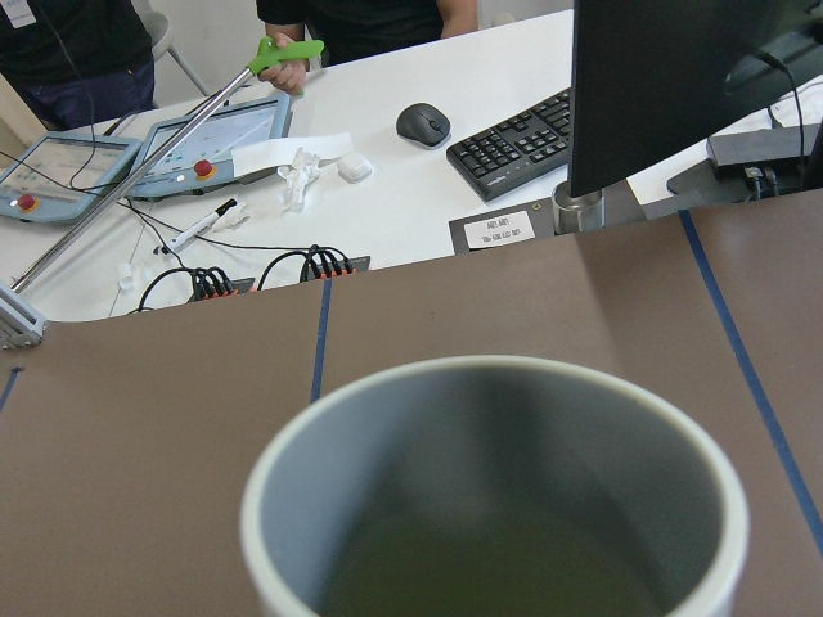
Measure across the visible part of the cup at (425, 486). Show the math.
True size ≈ 9.9 cm
Edge pixels: (247, 486), (740, 486)
Size in the image = 740 - 247 = 493 px
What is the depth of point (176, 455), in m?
0.598
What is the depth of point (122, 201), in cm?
108.4
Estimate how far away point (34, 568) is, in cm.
55.7
